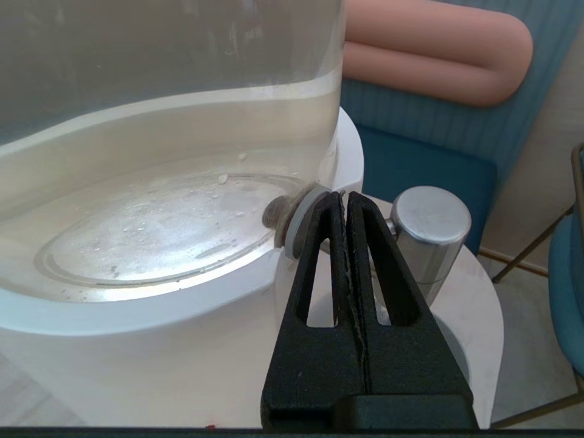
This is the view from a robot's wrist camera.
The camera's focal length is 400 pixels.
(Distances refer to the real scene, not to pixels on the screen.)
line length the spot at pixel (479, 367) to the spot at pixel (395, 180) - 74 centimetres
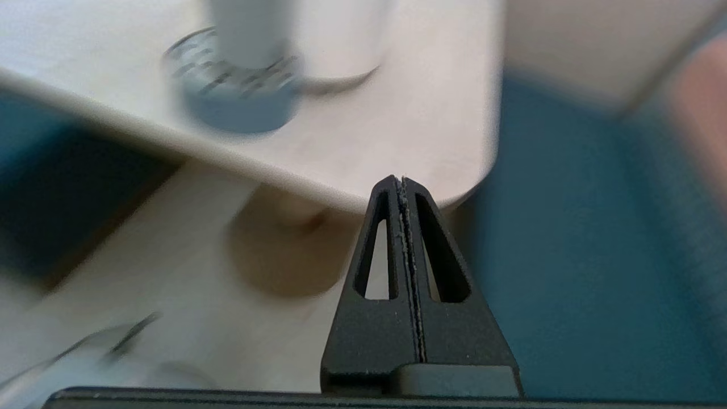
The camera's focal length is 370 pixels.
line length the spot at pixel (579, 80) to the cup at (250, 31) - 141 centimetres
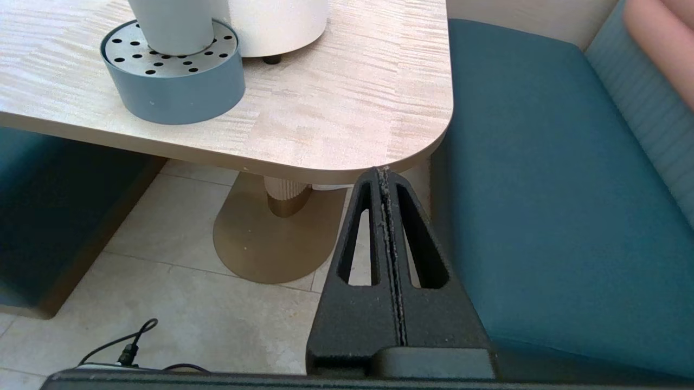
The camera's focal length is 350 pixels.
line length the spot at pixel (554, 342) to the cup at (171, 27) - 65 centimetres
